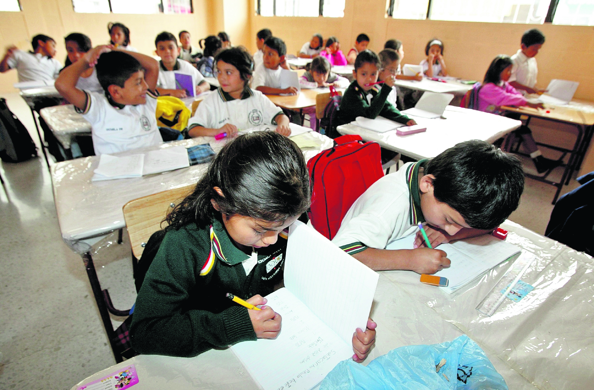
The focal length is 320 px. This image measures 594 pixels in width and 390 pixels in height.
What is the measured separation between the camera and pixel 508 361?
0.67 m

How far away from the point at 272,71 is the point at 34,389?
3.28m

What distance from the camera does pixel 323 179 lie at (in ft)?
3.80

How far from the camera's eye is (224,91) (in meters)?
2.11

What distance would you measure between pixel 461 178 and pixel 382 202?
226mm

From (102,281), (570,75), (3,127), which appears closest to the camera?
(102,281)

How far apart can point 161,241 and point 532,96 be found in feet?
12.6

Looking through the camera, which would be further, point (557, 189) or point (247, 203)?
point (557, 189)

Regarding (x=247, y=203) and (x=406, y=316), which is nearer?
(x=247, y=203)

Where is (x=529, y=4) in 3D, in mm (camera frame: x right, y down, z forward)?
(2652, -2168, 3629)

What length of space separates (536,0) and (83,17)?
7385 millimetres

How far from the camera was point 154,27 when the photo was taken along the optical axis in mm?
7027

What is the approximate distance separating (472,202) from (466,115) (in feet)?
6.46

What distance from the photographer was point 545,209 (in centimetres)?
259

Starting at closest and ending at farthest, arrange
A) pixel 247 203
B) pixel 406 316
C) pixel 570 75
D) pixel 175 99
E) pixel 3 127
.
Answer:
1. pixel 247 203
2. pixel 406 316
3. pixel 175 99
4. pixel 3 127
5. pixel 570 75

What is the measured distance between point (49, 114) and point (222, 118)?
122 centimetres

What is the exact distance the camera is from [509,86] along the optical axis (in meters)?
3.11

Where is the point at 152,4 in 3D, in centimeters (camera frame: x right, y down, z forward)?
(-318, -419, 702)

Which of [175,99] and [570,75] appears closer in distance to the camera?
[175,99]

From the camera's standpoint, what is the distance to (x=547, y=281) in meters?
0.88

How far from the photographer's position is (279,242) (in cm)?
88

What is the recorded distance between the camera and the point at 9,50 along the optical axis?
3713 mm

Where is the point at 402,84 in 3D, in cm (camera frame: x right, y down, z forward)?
(119, -125, 361)
